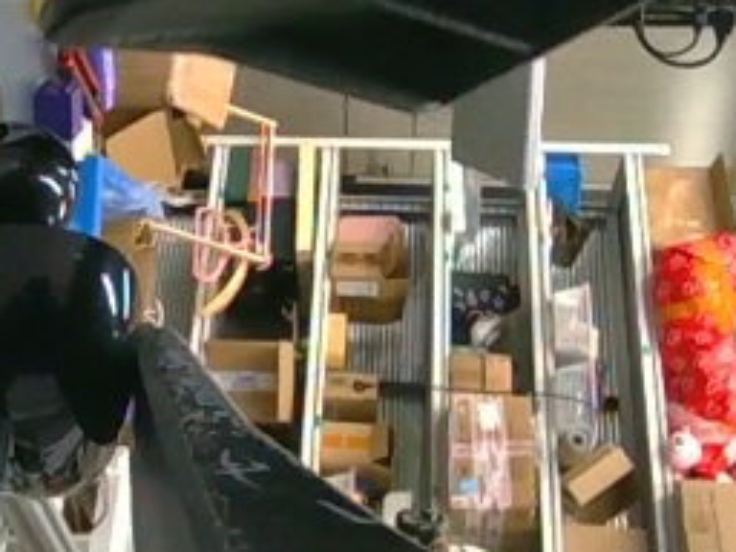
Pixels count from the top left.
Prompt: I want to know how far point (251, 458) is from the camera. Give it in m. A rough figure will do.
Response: 0.1 m

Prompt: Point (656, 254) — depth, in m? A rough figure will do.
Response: 4.4 m

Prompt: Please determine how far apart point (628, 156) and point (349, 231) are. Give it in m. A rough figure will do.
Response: 1.0 m

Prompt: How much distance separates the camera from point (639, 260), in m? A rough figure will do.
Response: 4.4 m

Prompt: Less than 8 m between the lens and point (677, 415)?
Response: yes

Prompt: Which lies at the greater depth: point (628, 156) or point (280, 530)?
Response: point (628, 156)

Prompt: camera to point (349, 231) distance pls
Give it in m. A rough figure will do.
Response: 4.5 m

